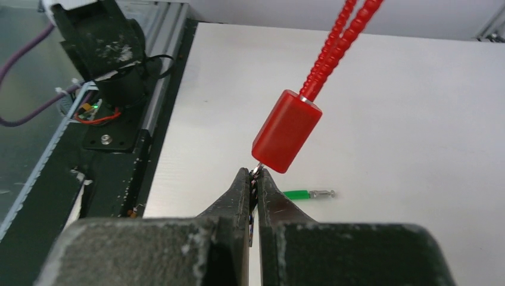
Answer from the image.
Am I right that the red lock block is wider than 3 centimeters?
No
Measure the red lock block for me, longest side. In cm, please. A rough figure will do.
3 centimeters
Say the depth of the red lock block. In cm, please. A rough figure will do.
11 centimeters
